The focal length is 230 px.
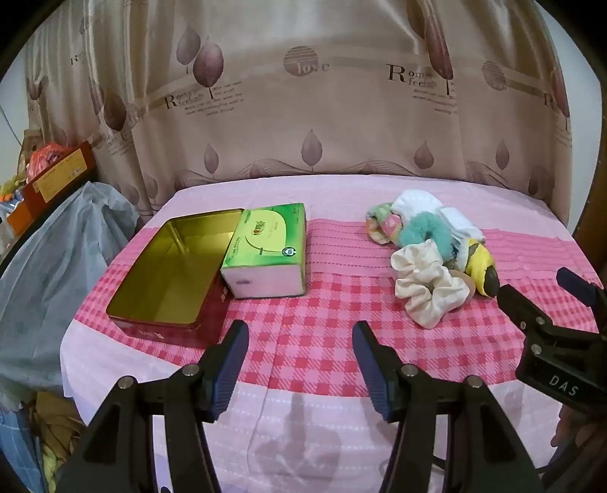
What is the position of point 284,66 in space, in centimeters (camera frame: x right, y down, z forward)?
(-3.4, -43.7, 38.9)

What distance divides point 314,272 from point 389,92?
0.436 metres

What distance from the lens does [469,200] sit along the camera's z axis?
0.419 m

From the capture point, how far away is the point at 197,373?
7.2 cm

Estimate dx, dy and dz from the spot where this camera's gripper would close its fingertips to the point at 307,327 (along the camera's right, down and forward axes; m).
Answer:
(0.009, 0.040, 0.128)

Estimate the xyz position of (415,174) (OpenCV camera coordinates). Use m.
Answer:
(0.294, -0.220, 0.511)

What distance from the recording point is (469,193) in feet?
1.438

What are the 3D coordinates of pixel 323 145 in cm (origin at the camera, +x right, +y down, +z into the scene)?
(5.9, -27.9, 51.0)

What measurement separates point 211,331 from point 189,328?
3.1 centimetres

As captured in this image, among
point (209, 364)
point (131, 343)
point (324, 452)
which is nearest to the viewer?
point (209, 364)

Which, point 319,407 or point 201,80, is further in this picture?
point 201,80

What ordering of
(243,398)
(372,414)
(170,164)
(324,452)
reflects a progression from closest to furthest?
(324,452) < (372,414) < (243,398) < (170,164)

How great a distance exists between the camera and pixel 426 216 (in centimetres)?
28.5

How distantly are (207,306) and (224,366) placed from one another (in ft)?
0.582

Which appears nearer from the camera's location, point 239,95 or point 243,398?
point 243,398

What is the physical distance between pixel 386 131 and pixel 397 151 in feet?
0.194

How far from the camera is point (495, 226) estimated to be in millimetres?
347

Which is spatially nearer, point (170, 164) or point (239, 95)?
point (239, 95)

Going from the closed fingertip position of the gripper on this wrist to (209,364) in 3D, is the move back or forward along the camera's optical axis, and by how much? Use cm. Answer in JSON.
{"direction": "back", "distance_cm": 5.2}

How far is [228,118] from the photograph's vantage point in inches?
19.62

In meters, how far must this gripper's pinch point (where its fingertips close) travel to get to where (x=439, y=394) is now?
0.086

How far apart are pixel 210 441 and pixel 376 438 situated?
158 millimetres

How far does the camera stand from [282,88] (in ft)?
1.409

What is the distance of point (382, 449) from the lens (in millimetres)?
147

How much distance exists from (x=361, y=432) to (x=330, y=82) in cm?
60.2

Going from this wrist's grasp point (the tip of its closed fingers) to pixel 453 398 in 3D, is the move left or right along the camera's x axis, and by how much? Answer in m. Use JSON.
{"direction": "right", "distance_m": 0.055}

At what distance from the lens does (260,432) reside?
0.173 m
